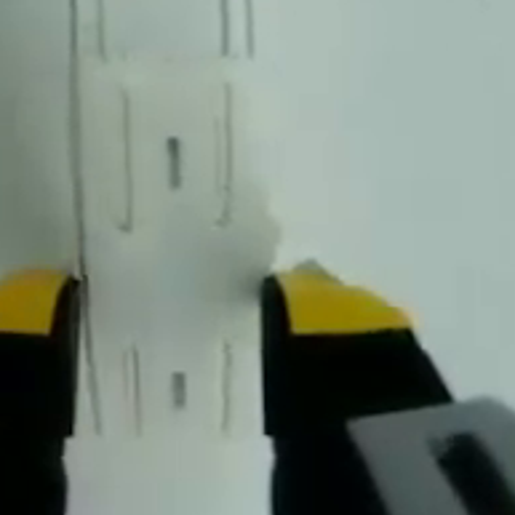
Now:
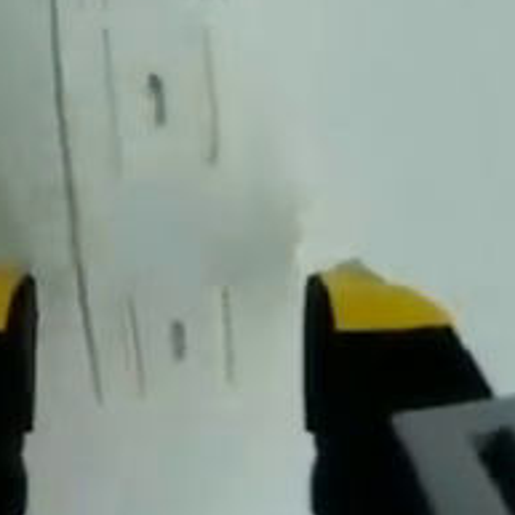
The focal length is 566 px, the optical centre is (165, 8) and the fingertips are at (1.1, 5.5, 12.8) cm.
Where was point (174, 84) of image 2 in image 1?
[192, 147]
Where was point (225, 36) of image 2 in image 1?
[246, 96]
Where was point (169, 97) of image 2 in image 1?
[185, 161]
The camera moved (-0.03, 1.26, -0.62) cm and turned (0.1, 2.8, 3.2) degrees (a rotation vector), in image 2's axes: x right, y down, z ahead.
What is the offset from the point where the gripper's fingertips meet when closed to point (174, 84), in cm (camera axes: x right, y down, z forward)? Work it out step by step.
Same point in image 1: (192, 147)
Lens distortion: small
With the camera's turn undone = (192, 147) rotated by (-0.1, -2.8, -3.2) degrees = (172, 147)
Parallax in y = 147 - 84 = 63 px
Pixels from centre = 147 - 8 = 139 px
Depth = (focal length * move down - pixels from centre * move ahead) / parallax = (566 * 1.26 - 139 * (-0.62)) / 63 = (713.16 - (-86.18)) / 63 = 799.34 / 63 = 12.7 cm
Right of the camera = (x - centre x) * depth / focal length = (174 - 165) * 12.7 / 566 = 0.2 cm
Down from the camera = (y - centre y) * depth / focal length = (84 - 8) * 12.7 / 566 = 1.7 cm
Offset = (right, down, depth) - fingertips = (0.2, 1.7, 12.7) - (1.1, 5.5, 12.8) = (-0.9, -3.8, -0.1) cm
Between the fingers? no
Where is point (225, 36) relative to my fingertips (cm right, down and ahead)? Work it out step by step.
Same point in image 1: (246, 96)
Lens distortion: small
With the camera's turn undone = (246, 96) rotated by (-0.1, -2.8, -3.2) degrees = (223, 93)
Parallax in y = 93 - 36 = 57 px
Pixels from centre = 93 - 8 = 85 px
Depth = (focal length * move down - pixels from centre * move ahead) / parallax = (566 * 1.26 - 85 * (-0.62)) / 57 = (713.16 - (-52.7)) / 57 = 765.86 / 57 = 13.4 cm
Right of the camera = (x - centre x) * depth / focal length = (225 - 165) * 13.4 / 566 = 1.4 cm
Down from the camera = (y - centre y) * depth / focal length = (36 - 8) * 13.4 / 566 = 0.7 cm
Offset = (right, down, depth) - fingertips = (1.4, 0.7, 13.4) - (1.1, 5.5, 12.8) = (0.3, -4.8, 0.6) cm
Between the fingers? no
